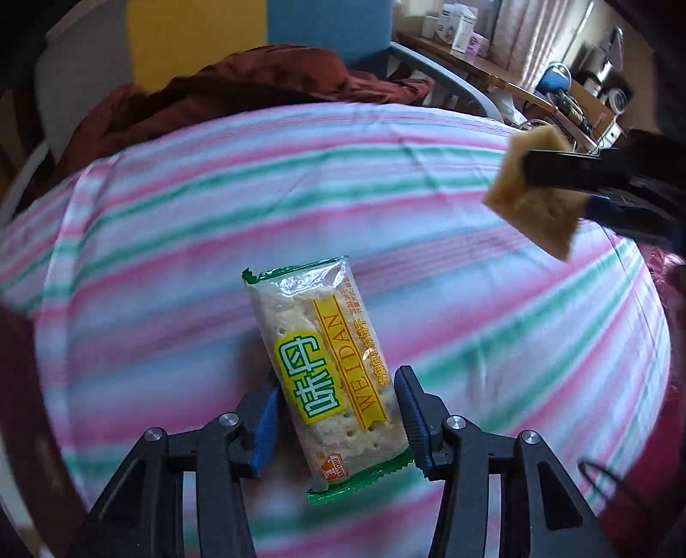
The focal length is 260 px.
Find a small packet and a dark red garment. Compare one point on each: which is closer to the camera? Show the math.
Small packet: pixel (313, 320), depth ≈ 10.3 cm
Dark red garment: pixel (275, 88), depth ≈ 25.3 cm
Depths: 10.3 < 25.3
Closer: small packet
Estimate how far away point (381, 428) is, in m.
0.10
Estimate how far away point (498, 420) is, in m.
0.13
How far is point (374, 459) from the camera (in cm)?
9.2
